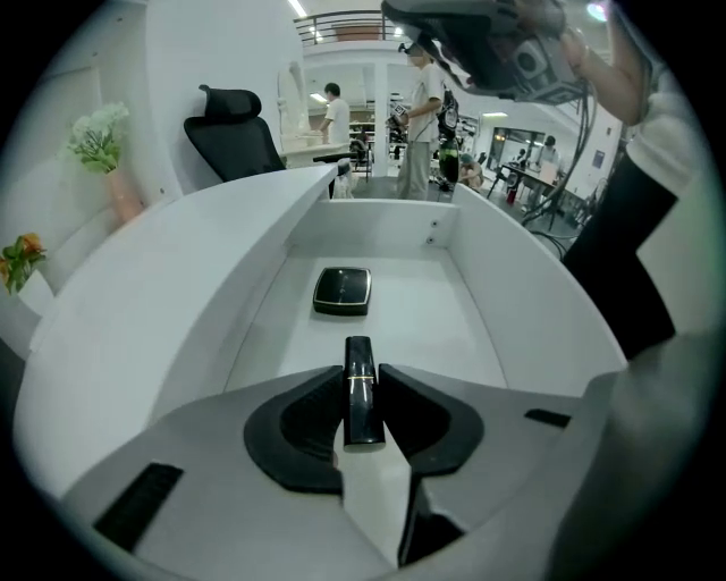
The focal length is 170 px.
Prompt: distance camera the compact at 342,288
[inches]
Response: Roughly 8 inches.

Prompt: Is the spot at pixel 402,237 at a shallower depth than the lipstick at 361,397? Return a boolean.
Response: False

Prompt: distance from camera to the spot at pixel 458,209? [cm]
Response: Roughly 24 centimetres.

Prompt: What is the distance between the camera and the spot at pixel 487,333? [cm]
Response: Roughly 17 centimetres.

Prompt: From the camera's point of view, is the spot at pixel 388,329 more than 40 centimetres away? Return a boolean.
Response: False

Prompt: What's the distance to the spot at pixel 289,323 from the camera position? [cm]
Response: Roughly 18 centimetres.

